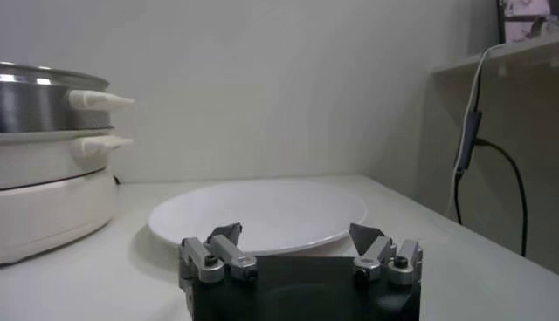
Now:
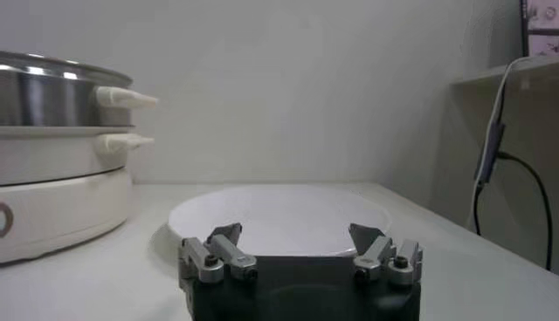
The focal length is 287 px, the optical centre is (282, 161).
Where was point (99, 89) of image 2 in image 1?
[71, 93]
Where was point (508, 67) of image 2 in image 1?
[483, 55]
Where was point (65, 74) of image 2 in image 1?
[38, 80]
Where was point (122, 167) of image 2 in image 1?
[104, 169]
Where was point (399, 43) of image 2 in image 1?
[379, 34]
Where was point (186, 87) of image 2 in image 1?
[168, 86]
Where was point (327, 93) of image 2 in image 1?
[310, 87]
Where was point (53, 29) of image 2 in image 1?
[29, 32]
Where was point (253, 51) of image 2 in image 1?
[234, 47]
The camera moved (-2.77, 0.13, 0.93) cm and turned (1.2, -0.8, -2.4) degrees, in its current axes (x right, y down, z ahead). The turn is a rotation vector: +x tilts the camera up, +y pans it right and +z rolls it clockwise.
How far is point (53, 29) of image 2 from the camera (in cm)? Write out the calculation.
Same point in image 1: (29, 32)
Lens distortion: small
Corrected for the turn = (29, 32) rotated by (-1.2, 0.8, 2.4) degrees = (44, 31)
Parallax in x = 44 − 53 = -9 px, too small to triangulate
Depth ≈ 66.5 cm
